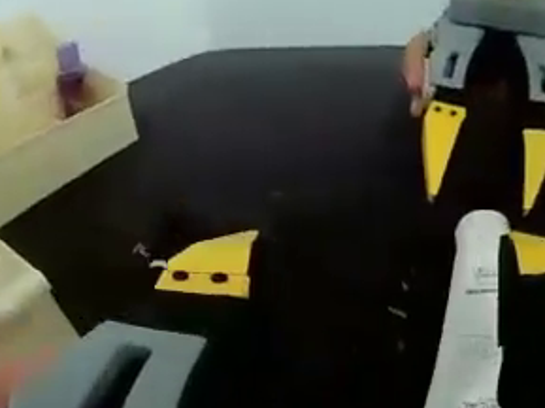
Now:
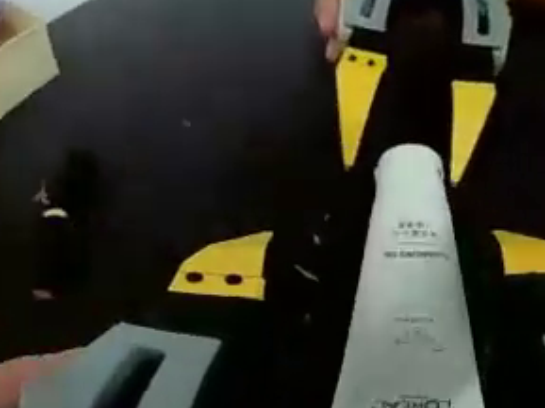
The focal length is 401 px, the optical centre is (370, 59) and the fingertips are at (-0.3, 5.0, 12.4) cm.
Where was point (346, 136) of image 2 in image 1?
[430, 170]
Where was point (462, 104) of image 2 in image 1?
[532, 147]
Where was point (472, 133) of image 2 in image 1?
[539, 172]
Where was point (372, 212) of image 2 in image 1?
[455, 262]
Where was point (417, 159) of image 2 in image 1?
[490, 222]
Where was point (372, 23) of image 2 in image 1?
[453, 82]
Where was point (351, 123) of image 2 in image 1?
[436, 160]
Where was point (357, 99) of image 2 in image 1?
[441, 141]
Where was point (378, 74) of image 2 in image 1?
[458, 123]
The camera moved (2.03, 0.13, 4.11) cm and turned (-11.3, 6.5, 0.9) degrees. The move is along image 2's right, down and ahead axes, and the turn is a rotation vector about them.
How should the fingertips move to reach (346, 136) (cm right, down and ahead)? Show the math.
In image 1: (430, 170)
Lens distortion: too large to triangulate
Depth by eye ≈ 16.9 cm
Right of the camera = (x - centre x) · depth / focal length = (346 - 370) · 16.9 / 401 = -1.0 cm
Down from the camera = (y - centre y) · depth / focal length = (136 - 59) · 16.9 / 401 = 3.2 cm
From the fingertips = (right, down, depth) - fingertips = (-1.0, 3.2, 16.9) - (-0.3, 5.0, 12.4) = (-0.7, -1.8, 4.5) cm
Would the fingertips close on that exact spot? no
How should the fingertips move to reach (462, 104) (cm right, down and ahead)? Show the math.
In image 1: (532, 147)
Lens distortion: too large to triangulate
Depth by eye ≈ 17.3 cm
Right of the camera = (x - centre x) · depth / focal length = (462 - 370) · 17.3 / 401 = 4.0 cm
Down from the camera = (y - centre y) · depth / focal length = (104 - 59) · 17.3 / 401 = 1.9 cm
From the fingertips = (right, down, depth) - fingertips = (4.0, 1.9, 17.3) - (-0.3, 5.0, 12.4) = (4.3, -3.1, 4.9) cm
Would the fingertips close on that exact spot? no
